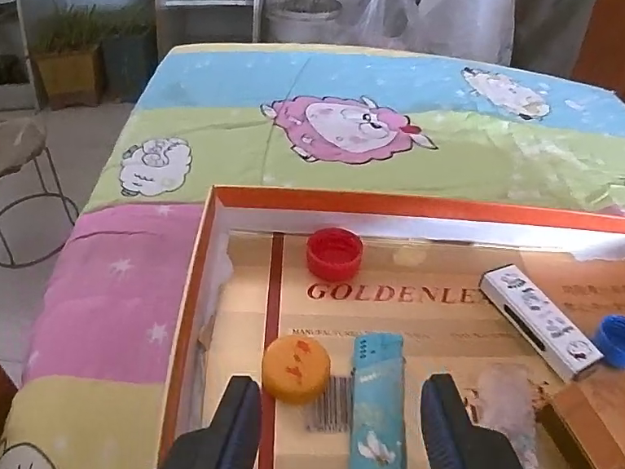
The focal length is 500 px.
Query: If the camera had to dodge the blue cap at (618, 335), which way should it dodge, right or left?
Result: left
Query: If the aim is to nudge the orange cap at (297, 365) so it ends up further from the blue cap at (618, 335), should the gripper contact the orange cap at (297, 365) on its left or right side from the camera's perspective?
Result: right
